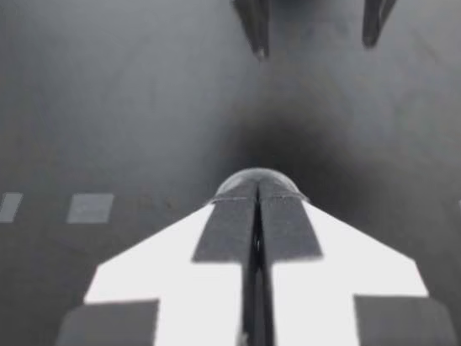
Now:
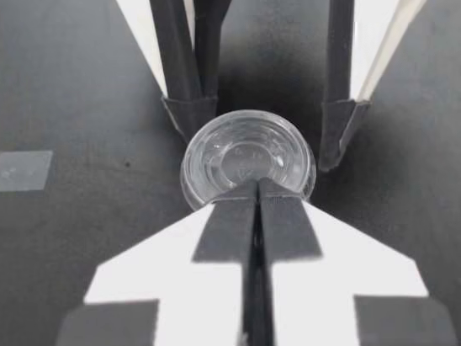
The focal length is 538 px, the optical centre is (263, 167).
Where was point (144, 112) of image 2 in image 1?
[181, 167]
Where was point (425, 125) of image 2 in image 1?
[390, 183]
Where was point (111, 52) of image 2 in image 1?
[156, 121]
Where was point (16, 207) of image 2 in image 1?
[86, 235]
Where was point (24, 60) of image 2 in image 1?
[90, 125]
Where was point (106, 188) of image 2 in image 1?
[153, 223]
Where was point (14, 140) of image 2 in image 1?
[84, 185]
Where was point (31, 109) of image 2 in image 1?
[96, 162]
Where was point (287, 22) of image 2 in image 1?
[289, 102]
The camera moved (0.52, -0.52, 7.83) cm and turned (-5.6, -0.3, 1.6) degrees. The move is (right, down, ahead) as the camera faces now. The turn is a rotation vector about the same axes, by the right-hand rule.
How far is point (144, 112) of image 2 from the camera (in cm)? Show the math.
Same point in image 1: (181, 167)
Lens distortion: small
Without the rotation = (181, 167) rotated by (5.6, 0.3, -1.6) degrees = (183, 117)
Parallax in x = 183 − 144 = 39 px
Pixels from centre = 183 − 263 = -80 px
Depth = (focal length × move right − pixels from centre × move ahead) ÷ parallax = (538 × 0.52 − (-80) × 7.83) ÷ 39 = (279.76 − (-626.4)) ÷ 39 = 906.16 ÷ 39 = 23.2 cm
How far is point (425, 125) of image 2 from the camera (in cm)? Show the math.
Same point in image 1: (390, 183)
Lens distortion: small
Without the rotation = (390, 183) rotated by (5.6, 0.3, -1.6) degrees = (393, 127)
Parallax in x = 393 − 425 = -32 px
Pixels from centre = 393 − 263 = 130 px
Depth = (focal length × move right − pixels from centre × move ahead) ÷ parallax = (538 × 0.52 − 130 × 7.83) ÷ (-32) = (279.76 − 1017.9) ÷ (-32) = -738.14 ÷ (-32) = 23.1 cm
